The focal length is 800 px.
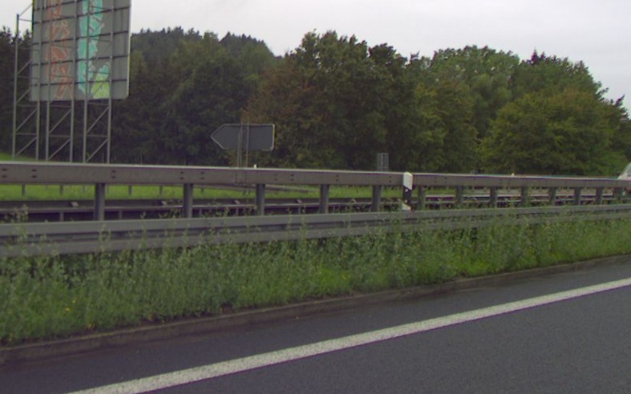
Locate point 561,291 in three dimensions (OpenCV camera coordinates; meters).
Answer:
(3.18, 1.22, 11.78)

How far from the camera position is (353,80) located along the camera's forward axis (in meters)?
56.1

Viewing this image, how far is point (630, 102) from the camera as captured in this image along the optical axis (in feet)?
282

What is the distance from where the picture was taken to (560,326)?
8.97m

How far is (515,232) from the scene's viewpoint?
1417 cm

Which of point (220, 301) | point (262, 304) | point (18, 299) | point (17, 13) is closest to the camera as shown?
point (18, 299)

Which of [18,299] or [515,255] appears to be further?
[515,255]

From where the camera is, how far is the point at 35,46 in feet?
92.3

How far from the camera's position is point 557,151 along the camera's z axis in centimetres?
7437

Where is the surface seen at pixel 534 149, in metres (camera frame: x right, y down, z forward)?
(18.07, -4.01, 74.52)

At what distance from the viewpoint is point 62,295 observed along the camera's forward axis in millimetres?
7120

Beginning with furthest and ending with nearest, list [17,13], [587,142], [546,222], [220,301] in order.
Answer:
[587,142] → [17,13] → [546,222] → [220,301]

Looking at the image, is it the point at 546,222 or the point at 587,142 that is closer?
the point at 546,222

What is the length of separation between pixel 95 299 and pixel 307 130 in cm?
4414

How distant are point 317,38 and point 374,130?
6.73 metres

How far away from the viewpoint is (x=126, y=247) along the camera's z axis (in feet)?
25.3

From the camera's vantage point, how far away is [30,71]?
28.1 meters

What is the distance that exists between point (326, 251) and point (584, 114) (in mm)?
71389

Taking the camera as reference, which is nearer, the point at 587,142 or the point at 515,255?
the point at 515,255

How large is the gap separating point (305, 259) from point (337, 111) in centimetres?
4193

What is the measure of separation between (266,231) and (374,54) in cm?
4453

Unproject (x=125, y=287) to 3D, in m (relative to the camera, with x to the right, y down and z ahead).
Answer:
(-1.79, 0.84, 7.41)

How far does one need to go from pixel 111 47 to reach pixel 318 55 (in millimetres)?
26567
